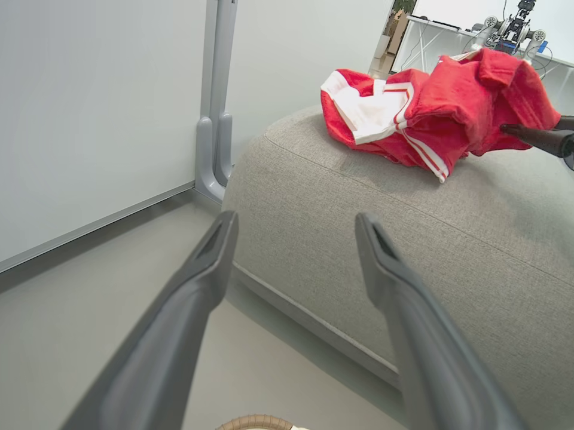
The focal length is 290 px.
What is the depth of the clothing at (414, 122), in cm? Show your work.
Physical span ≈ 25.0 cm
Endpoints: (330, 134), (549, 103)
Span in the image = √((549 - 330)² + (134 - 103)²) = 221 px
Distance = focal length × physical span / span in the image = 290 × 25.0 / 221 = 32.8 cm
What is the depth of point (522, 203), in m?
0.344
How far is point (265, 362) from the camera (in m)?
0.471
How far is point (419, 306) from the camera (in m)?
0.070
